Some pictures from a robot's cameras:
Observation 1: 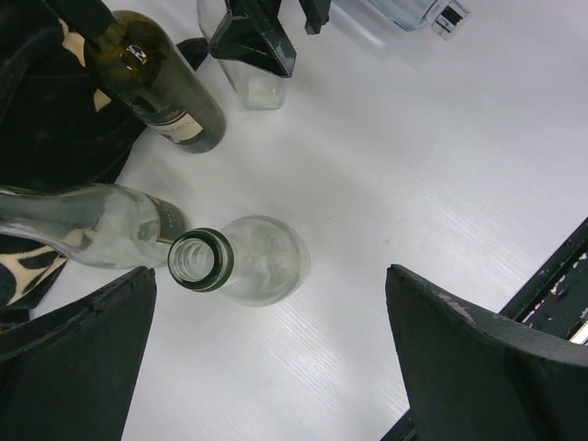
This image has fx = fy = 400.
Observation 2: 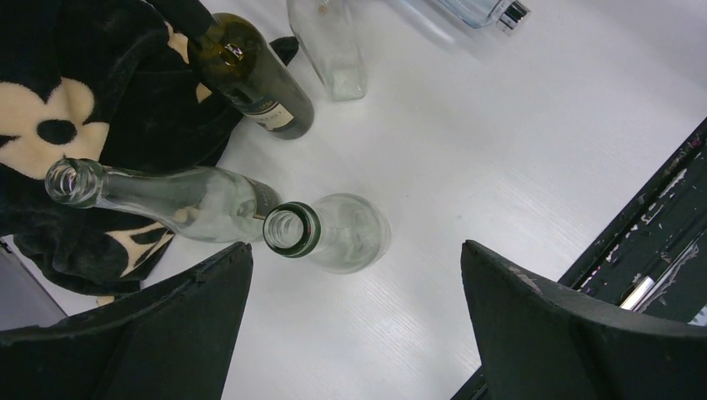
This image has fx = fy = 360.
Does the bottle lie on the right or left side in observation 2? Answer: left
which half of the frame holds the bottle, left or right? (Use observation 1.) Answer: left
